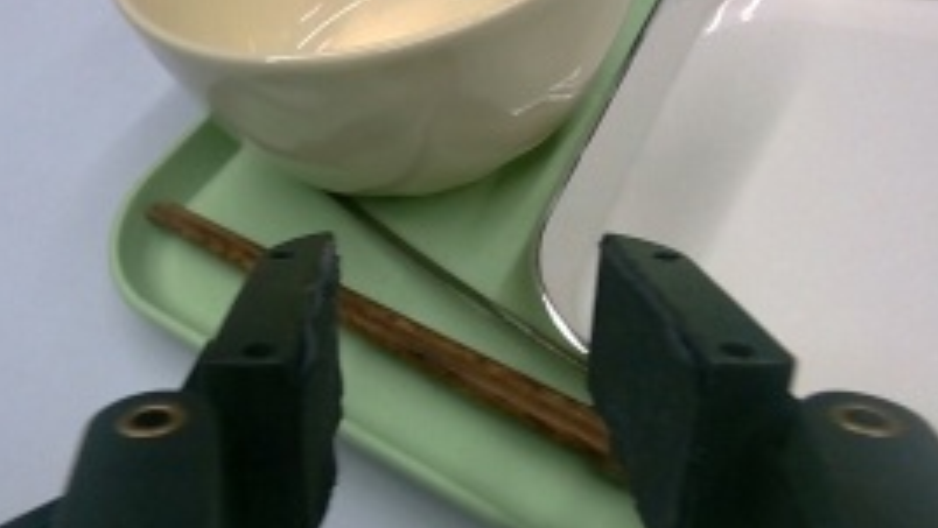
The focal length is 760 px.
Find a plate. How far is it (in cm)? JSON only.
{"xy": [876, 138], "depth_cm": 18.4}
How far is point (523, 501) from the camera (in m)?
0.151
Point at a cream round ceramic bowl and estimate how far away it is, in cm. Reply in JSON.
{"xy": [418, 96], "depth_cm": 14.1}
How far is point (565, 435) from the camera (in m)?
0.151
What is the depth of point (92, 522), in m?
0.062
